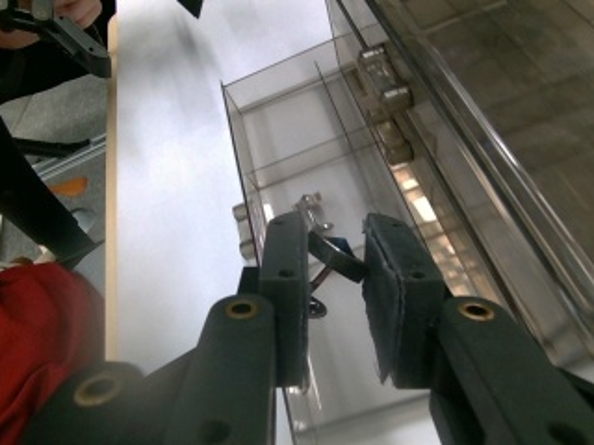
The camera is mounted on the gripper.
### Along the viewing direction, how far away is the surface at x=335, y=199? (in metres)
0.239 metres.

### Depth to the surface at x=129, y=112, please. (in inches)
13.3 inches.

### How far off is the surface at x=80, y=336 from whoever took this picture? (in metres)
0.329 metres.

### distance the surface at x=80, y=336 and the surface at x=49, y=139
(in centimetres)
159.6 centimetres.

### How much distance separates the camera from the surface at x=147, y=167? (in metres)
0.298 metres.

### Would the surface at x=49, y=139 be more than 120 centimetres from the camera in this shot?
Yes.

